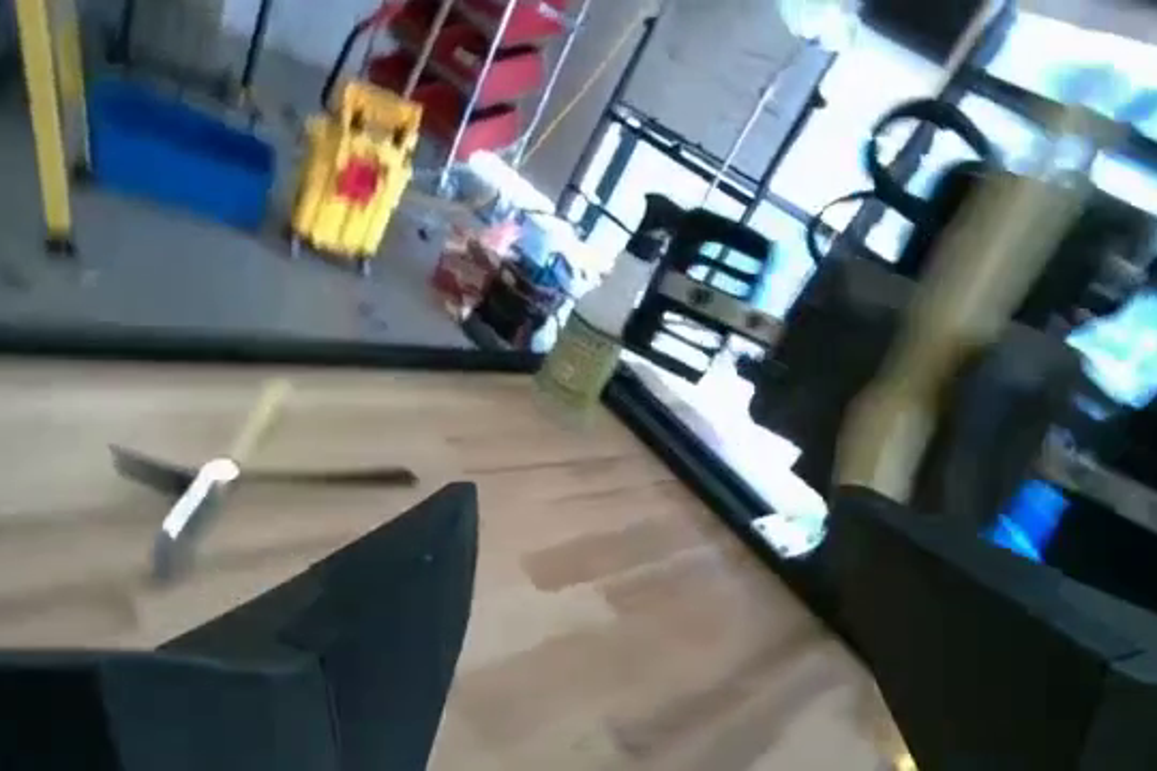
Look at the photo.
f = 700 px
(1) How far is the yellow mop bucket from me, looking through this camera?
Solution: 2.47 metres.
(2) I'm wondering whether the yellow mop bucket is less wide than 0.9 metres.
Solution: Yes.
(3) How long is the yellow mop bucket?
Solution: 0.64 metres.
